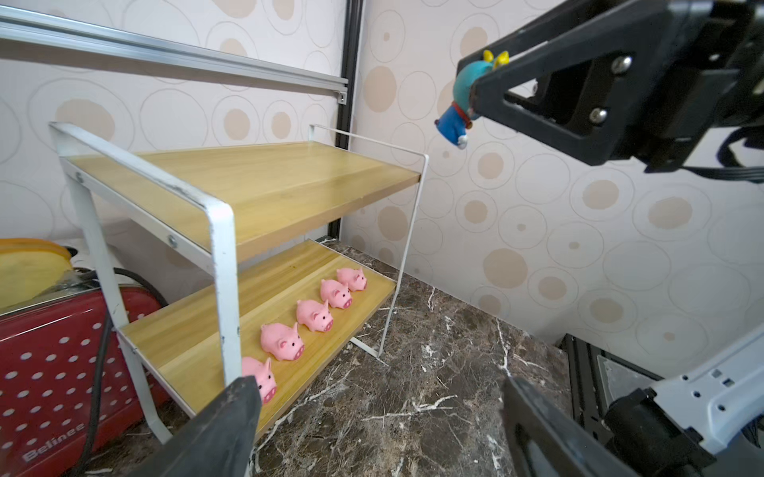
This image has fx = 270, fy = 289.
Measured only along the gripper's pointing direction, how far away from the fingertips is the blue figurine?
Around 4.2 inches forward.
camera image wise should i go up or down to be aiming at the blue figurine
Up from the camera's view.
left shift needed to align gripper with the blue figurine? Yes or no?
no
